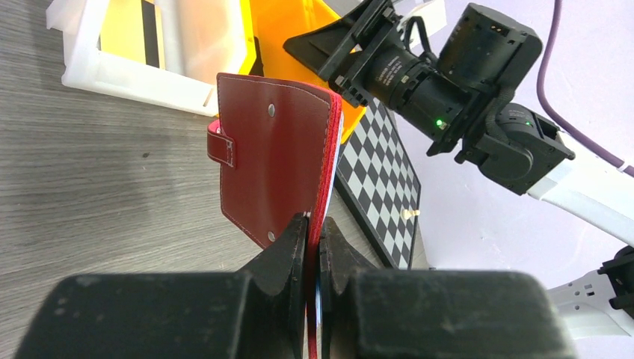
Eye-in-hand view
L/R of the red cover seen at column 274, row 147 w.r.t. gripper = Left.
the red cover forward separation from the gripper tips along the tool axis = 3.0 cm.
